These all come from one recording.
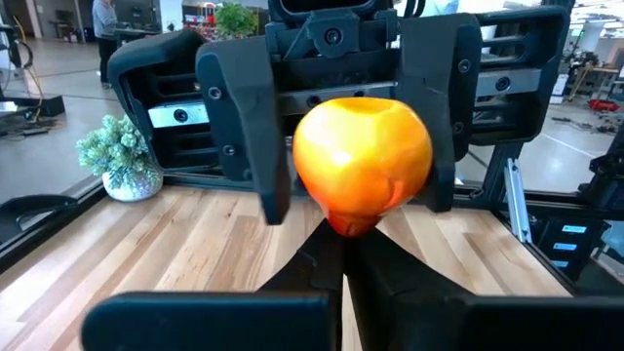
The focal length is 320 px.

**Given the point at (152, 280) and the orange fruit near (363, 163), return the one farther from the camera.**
the point at (152, 280)

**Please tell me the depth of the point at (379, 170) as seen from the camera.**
7.0 cm

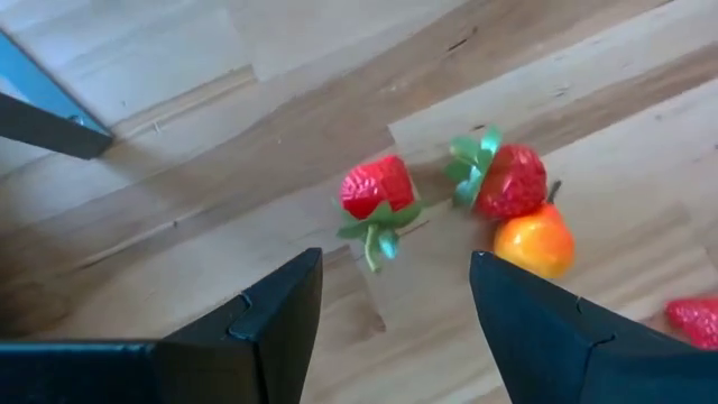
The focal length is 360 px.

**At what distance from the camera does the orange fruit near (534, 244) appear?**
14.3 cm

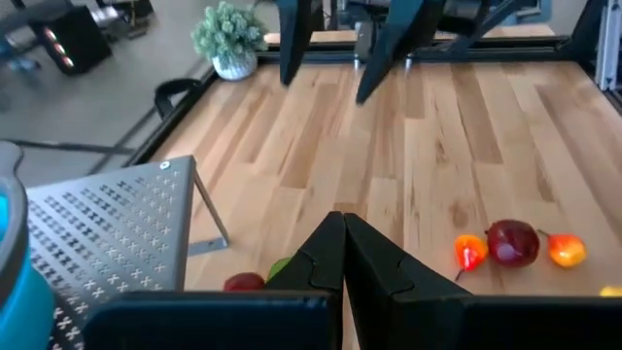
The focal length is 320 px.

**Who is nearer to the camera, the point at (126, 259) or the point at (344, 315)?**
the point at (126, 259)

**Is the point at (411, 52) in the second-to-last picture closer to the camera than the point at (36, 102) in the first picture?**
yes

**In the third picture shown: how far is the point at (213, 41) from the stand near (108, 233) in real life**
48.2 cm

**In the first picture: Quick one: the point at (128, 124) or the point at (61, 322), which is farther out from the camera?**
the point at (128, 124)

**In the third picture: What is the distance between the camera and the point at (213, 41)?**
60.7 cm

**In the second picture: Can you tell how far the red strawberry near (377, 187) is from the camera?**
14.4 cm

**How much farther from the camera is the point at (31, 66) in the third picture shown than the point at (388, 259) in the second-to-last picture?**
315.3 cm

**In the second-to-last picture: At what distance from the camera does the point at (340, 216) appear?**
17.0 cm

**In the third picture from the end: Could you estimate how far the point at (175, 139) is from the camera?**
16.1 cm

